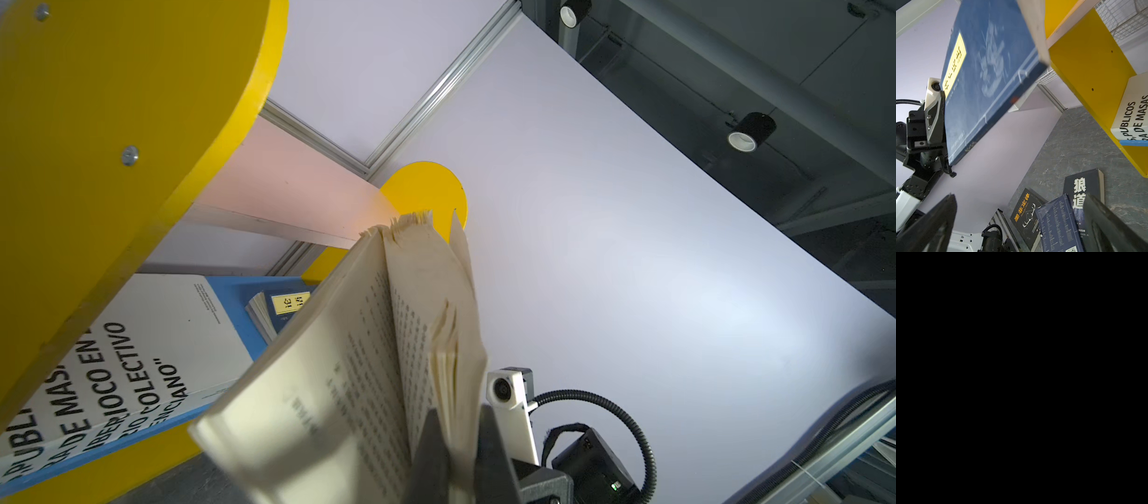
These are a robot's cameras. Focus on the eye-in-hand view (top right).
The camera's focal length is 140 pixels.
Forward gap along the tool axis between gripper tips and the yellow label at pixel 955,64 (inches)? A rough figure will do.
Looks like 5 inches.
The gripper needs to line up with the yellow label at pixel 955,64; what side-to-side move does that take (inches)? A rough figure will do.
3 inches left, roughly.
